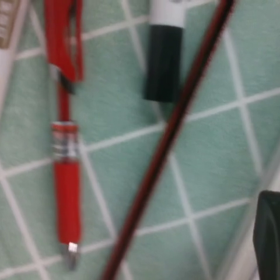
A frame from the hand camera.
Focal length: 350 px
Q: how far away is the green checked cloth seen at (224, 140) from the camera in this shot
I need it in cm. Number only.
A: 16.1
Q: how far away is the pen seen at (168, 137) from the camera in this shot
I need it in cm. Number only.
A: 16.1
Q: how far away is the point at (149, 65) from the camera in this shot
I need it in cm. Number only.
A: 15.2
Q: how far away is the point at (258, 70) from the camera in this shot
I need it in cm. Number only.
A: 15.5
Q: how far away is the point at (198, 209) from the camera in this shot
I need it in cm. Number only.
A: 16.7
